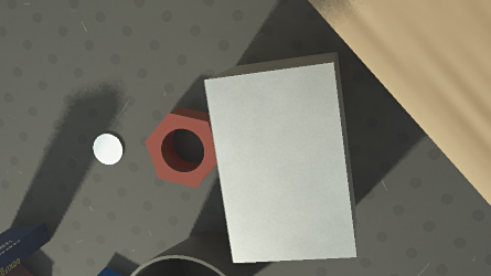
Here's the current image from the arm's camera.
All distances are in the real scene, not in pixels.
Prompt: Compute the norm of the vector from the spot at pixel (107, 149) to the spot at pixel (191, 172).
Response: Roughly 2.4 inches

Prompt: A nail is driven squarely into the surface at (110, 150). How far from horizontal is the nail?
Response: Roughly 90°

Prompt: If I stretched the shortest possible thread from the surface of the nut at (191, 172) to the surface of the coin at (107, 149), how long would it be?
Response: Roughly 0.9 inches

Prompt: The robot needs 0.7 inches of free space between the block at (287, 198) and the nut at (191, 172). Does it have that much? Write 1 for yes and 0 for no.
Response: 0

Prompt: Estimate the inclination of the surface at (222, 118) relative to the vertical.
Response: Roughly 90°

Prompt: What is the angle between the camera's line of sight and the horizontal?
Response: Roughly 73°

